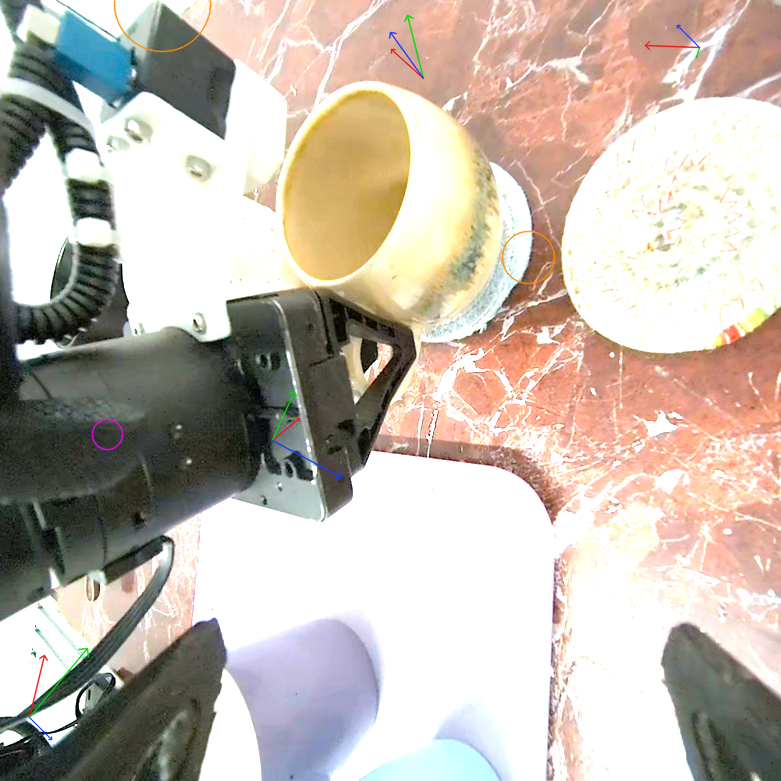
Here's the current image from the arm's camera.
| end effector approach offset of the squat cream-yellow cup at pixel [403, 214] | 12 cm |
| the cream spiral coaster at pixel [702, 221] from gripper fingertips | 19 cm |
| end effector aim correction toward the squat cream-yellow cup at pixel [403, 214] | left: 1 cm; up: 7 cm |
